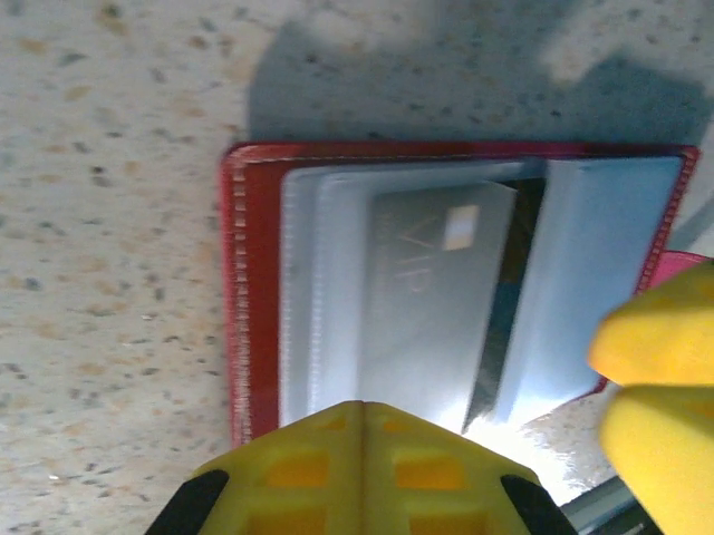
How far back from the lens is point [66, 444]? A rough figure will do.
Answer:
I'd estimate 9 centimeters.
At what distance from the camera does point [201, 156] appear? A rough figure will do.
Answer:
Roughly 8 centimeters.
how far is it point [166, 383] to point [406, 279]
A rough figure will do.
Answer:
They're about 6 centimeters apart.
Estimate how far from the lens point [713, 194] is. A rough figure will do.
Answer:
It's 17 centimeters away.
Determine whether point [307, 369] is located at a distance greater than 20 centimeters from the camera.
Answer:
No.
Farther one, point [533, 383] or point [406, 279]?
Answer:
Looks like point [533, 383].
